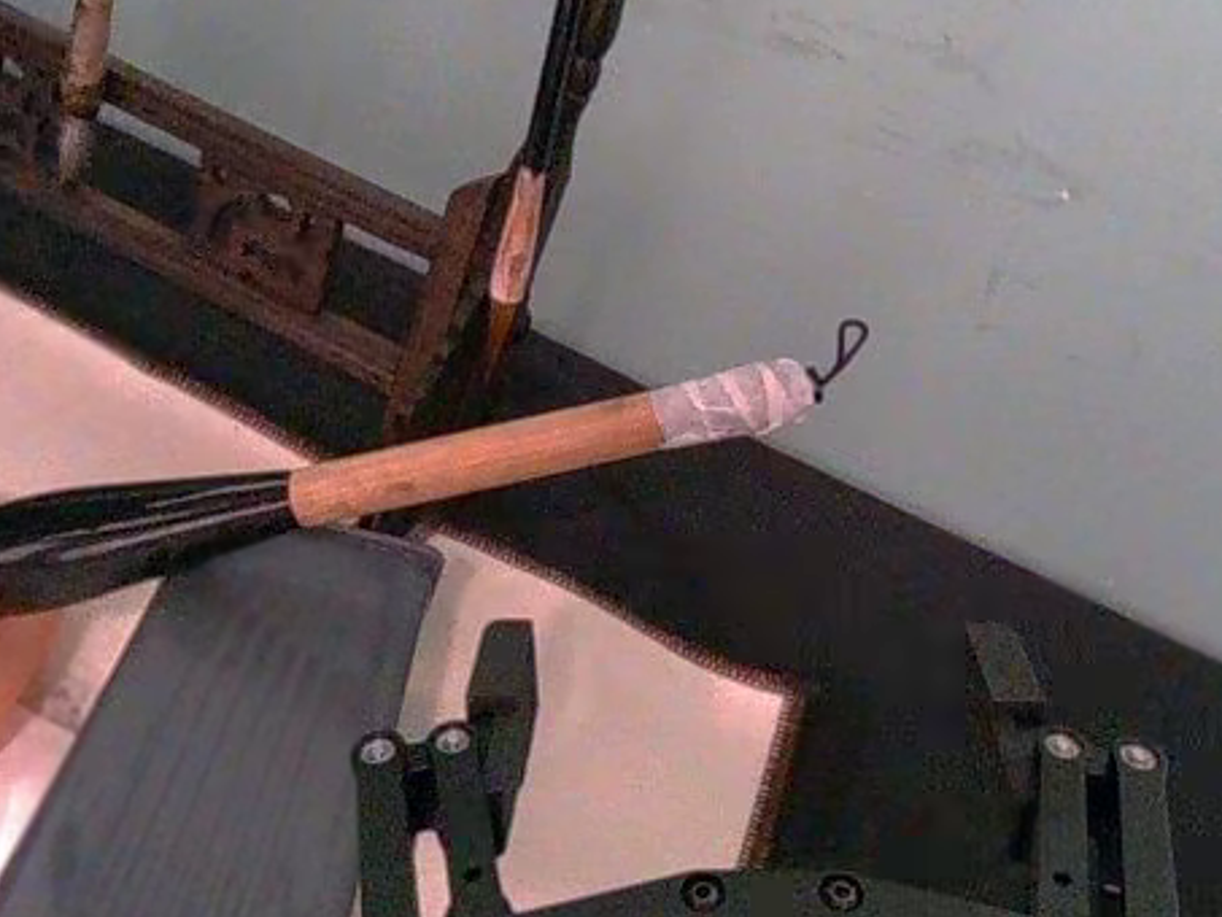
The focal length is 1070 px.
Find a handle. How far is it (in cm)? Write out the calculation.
Location: (756, 397)
Edge pixels: (293, 505), (813, 386)
Size in the image = sqrt((813 - 293)**2 + (505 - 386)**2) = 533 px
True size ~ 11.6 cm
Distance = focal length * true size / size in the image = 1070 * 11.6 / 533 = 23.3 cm
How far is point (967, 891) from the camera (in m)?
0.305
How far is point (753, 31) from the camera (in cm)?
41.9
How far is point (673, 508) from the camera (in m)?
0.408
